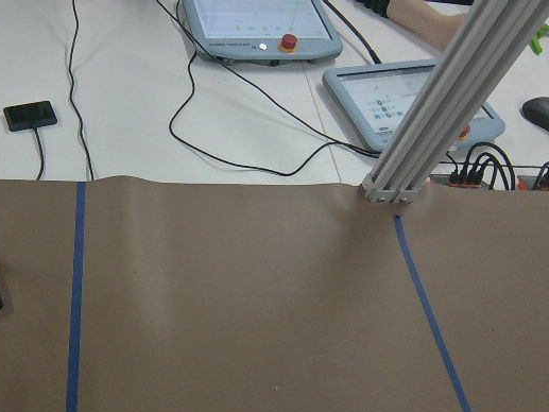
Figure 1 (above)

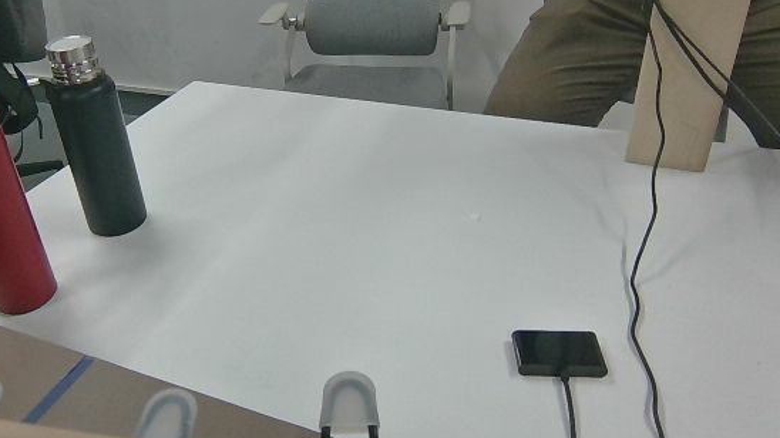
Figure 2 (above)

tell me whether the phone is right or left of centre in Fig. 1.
Left.
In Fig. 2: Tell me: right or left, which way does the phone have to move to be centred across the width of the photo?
Left.
